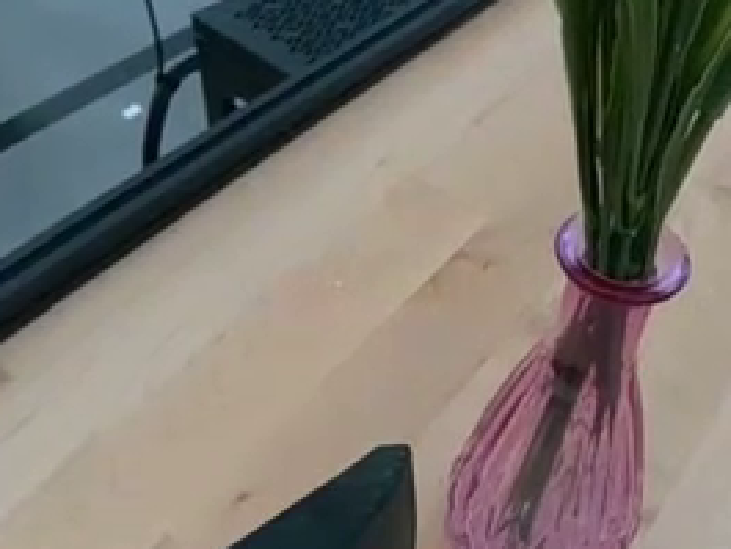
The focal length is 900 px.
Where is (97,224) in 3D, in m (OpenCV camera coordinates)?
(-0.117, -0.021, 0.423)

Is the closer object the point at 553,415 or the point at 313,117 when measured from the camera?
the point at 553,415

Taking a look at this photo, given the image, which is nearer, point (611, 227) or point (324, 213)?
point (611, 227)

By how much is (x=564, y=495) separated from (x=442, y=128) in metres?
0.281

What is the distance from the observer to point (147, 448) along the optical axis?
0.359 metres

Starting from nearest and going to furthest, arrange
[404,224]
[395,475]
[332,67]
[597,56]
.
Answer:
[395,475] → [597,56] → [404,224] → [332,67]

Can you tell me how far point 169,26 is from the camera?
2268 millimetres

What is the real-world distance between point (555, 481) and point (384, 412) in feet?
0.361

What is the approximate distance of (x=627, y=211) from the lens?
0.207 meters

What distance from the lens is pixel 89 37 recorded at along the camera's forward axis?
224.1cm

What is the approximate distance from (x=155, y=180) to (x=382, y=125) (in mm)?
133

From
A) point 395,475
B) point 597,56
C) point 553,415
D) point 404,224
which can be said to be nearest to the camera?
point 395,475

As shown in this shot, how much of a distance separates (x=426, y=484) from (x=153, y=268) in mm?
167

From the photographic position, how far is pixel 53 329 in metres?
0.402

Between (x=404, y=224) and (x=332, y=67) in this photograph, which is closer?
(x=404, y=224)

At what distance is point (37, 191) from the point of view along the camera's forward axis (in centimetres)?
185.2

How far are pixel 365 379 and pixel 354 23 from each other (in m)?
0.784

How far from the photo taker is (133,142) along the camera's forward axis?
197.1 centimetres

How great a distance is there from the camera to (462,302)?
0.417m

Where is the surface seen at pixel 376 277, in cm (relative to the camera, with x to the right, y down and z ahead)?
(0.7, 0.2, 42.7)

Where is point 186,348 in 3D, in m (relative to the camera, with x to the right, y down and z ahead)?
(-0.075, 0.033, 0.395)

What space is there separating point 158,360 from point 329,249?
0.098 meters

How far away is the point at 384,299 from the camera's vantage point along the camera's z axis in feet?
1.367
